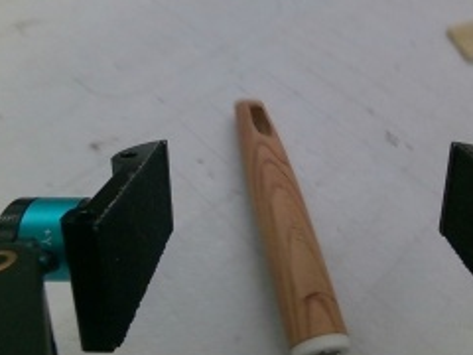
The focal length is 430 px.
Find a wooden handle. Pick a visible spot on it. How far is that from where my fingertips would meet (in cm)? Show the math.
Where the fingertips would meet: at (302, 175), depth ≈ 11.4 cm
Wooden handle: at (310, 312), depth ≈ 14.0 cm
Ahead = object depth − fingertip depth = 14.0 − 11.4 = 2.6 cm
Right of the fingertips ≈ 0.5 cm
Down from the fingertips ≈ 4.7 cm
Straight-line distance = √(ahead² + right² + down²) = √(2.6² + 0.5² + 4.7²) = 5.4 cm
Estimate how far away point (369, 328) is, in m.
0.157
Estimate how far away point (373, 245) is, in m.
0.178
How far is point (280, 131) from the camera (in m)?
0.216
